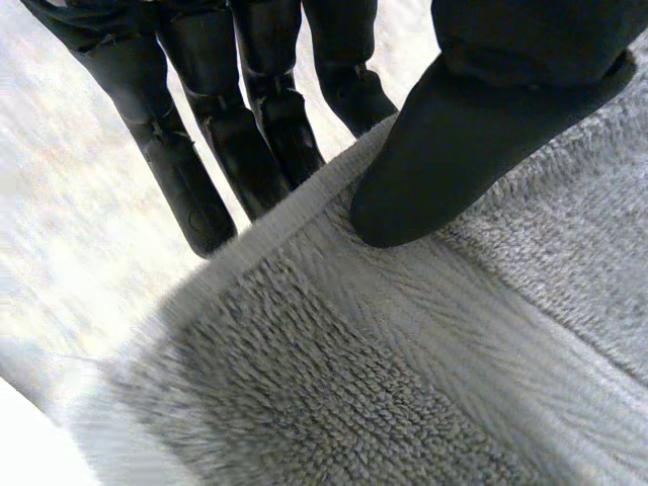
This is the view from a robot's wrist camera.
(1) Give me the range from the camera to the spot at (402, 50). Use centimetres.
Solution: 62.5 centimetres from the camera.
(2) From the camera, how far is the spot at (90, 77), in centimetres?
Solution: Maybe 48.3 centimetres.
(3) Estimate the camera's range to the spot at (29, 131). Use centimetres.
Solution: About 47.1 centimetres.
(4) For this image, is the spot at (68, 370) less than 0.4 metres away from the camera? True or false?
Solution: False.
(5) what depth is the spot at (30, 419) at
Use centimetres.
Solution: I'd estimate 49.3 centimetres.
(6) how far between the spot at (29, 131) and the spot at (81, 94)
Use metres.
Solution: Close to 0.074 metres.
